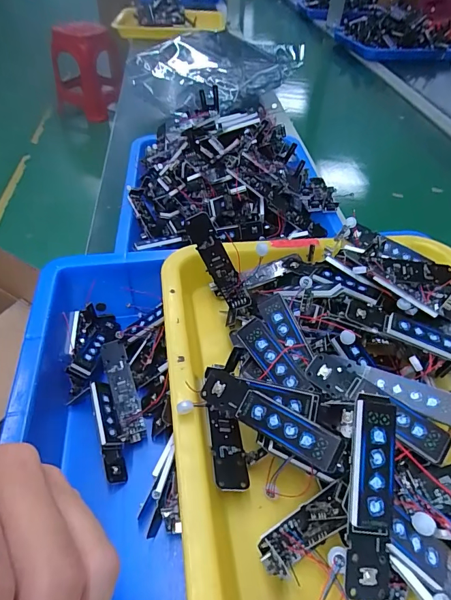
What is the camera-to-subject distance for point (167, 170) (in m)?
0.444

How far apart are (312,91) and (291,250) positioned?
158.8 centimetres

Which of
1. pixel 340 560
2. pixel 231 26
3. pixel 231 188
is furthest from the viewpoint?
pixel 231 26

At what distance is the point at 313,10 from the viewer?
1.580 meters

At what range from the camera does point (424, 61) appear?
3.727 feet

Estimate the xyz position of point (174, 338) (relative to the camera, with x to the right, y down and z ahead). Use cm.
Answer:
(-3.3, 2.5, 25.0)

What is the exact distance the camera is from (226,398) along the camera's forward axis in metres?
0.210

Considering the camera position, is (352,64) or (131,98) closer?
(131,98)

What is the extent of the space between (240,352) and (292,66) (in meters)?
0.845

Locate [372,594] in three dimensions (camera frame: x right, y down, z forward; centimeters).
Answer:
(5.8, 11.6, 15.2)

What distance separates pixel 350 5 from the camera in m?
1.513

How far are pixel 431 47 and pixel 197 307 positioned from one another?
1.244 metres

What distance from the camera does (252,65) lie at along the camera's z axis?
2.532ft

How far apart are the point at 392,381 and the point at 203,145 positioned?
13.14 inches

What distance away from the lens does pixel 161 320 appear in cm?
33.2

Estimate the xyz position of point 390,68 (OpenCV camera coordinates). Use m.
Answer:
(0.488, -0.686, 1.142)

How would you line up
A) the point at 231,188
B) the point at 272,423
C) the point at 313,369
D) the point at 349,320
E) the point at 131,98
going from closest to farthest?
the point at 272,423 → the point at 313,369 → the point at 349,320 → the point at 231,188 → the point at 131,98

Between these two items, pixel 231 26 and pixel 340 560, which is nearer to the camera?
pixel 340 560

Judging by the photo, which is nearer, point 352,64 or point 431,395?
point 431,395

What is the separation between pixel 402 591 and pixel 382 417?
84mm

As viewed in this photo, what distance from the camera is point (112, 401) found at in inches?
11.97

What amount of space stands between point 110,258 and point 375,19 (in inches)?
49.20

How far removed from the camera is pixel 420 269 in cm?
30.7
